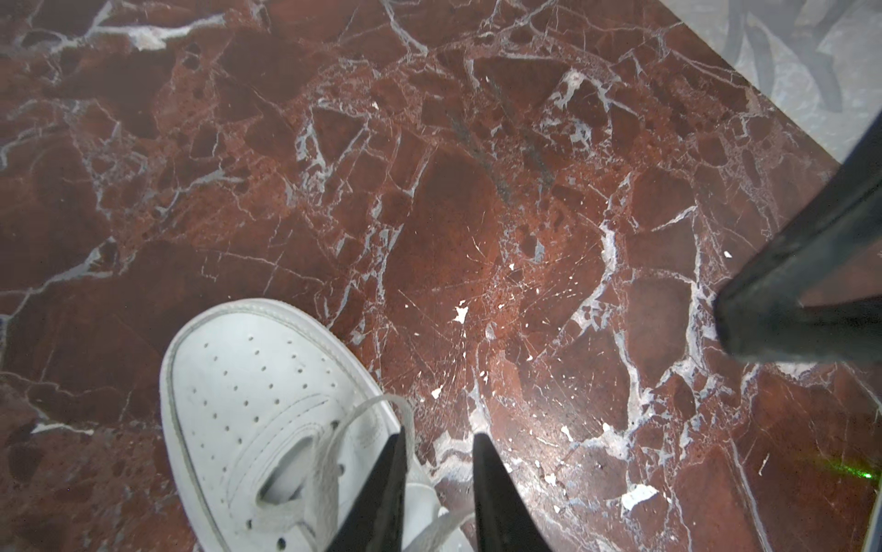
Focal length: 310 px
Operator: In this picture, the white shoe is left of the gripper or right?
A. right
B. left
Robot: B
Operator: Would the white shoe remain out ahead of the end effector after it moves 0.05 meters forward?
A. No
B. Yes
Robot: A
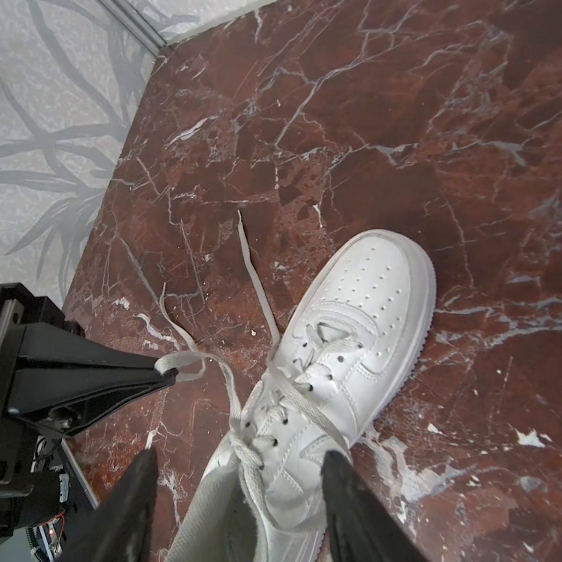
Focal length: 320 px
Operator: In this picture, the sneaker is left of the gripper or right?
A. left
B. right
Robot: B
